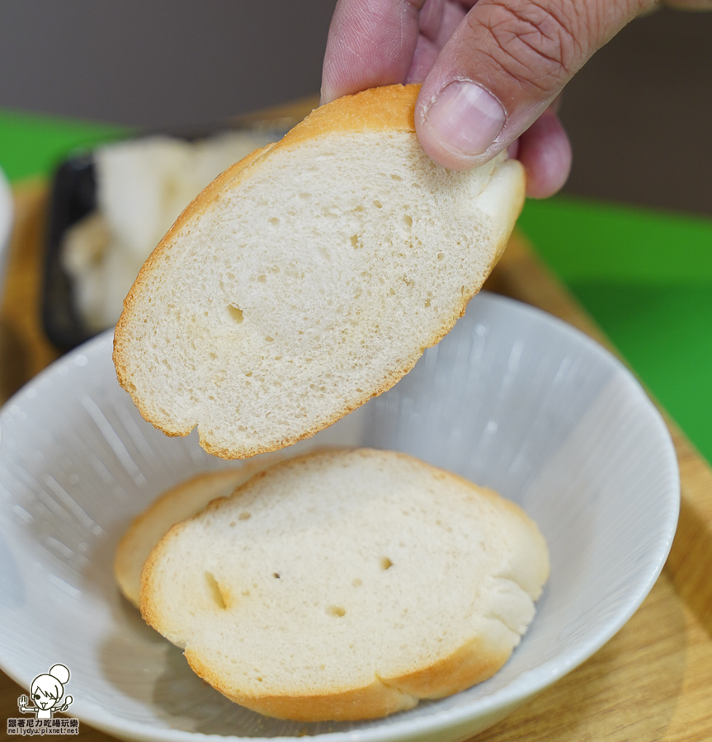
Compute the depth of the slice of bread at (308, 277) in camera coordinates. (in centimetres) 23.5
Say how far the bread slice in bowl at (348, 584) is from the slice of bread at (308, 277). (in centimetres) 6.4
Ranking point (369, 480) and point (135, 250) by distance from the camera, which comes out farther? point (135, 250)
camera to the bread slice in bowl at (348, 584) distance pls
(in centimetres) 23.9
what's the real distance point (618, 450) to point (495, 86)
(in centimetres) 8.5
Checking: how far is point (618, 450) from my camera right now? (in centimetres) 26.0
Depth reading at point (495, 86)? (in centimetres) 23.3
